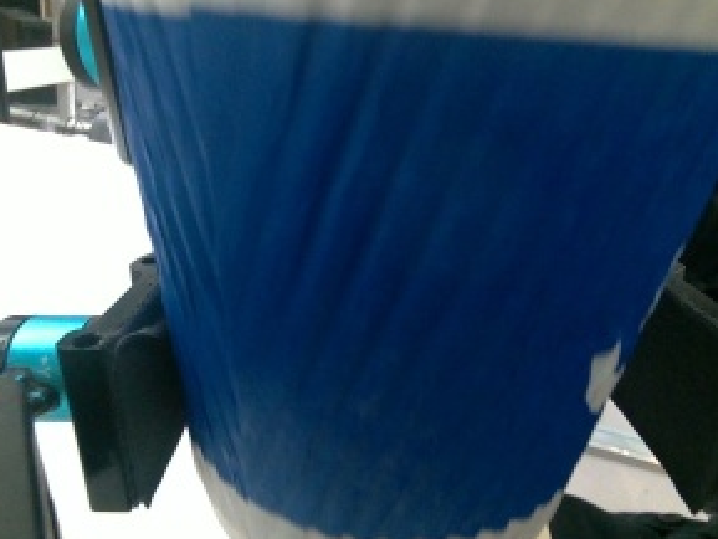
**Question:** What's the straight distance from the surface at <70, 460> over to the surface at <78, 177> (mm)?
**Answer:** 310 mm.

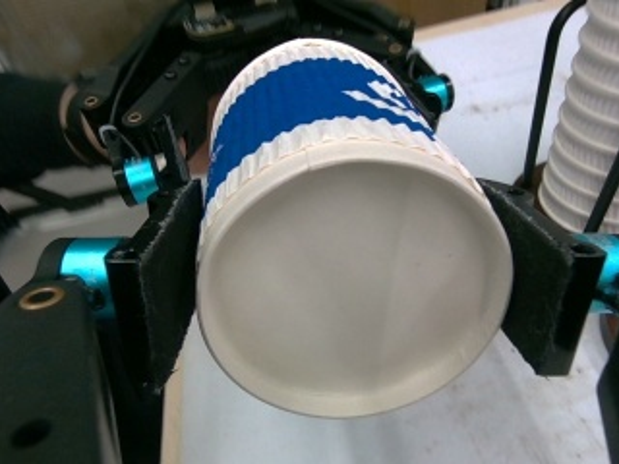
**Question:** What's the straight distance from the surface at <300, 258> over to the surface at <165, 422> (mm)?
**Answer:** 195 mm.

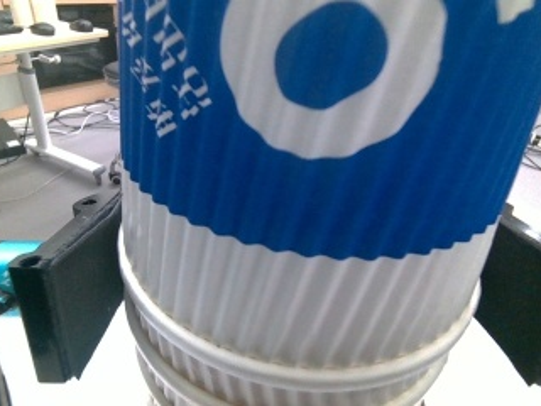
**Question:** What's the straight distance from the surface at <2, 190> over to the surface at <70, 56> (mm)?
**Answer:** 1130 mm.

